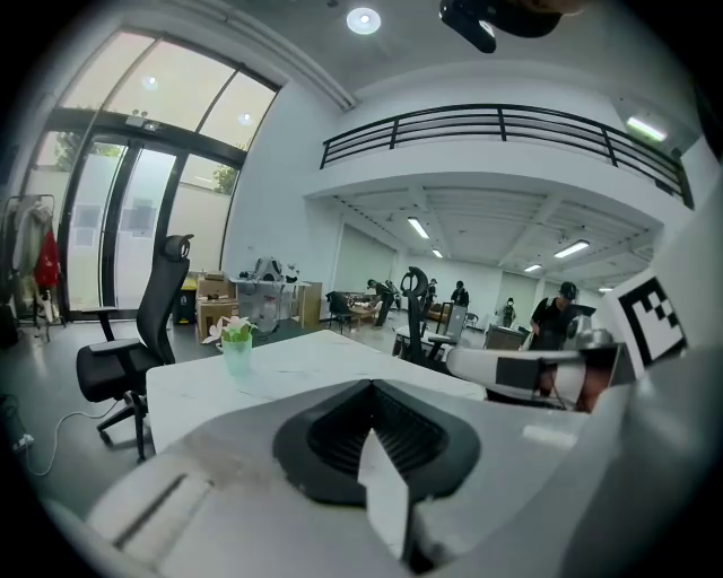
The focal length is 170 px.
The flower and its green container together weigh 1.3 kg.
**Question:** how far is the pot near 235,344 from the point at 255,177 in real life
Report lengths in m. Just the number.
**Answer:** 2.97

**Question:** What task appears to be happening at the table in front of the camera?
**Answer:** No clear task is under way at the table, though the gripper is facing a white table with a flower in a green container on it.

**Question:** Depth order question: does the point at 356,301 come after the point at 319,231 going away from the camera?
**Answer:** Yes.

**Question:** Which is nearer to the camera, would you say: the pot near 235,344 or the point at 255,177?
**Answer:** pot near 235,344

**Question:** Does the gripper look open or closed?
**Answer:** It's hard to tell

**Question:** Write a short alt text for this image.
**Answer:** Fisheye view from a gripper over a white table in a large workspace with a mezzanine, office chairs and people in the background.

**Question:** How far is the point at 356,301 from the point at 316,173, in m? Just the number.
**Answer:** 3.04

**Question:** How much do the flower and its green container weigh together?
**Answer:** Together they weigh 1.3 kg.

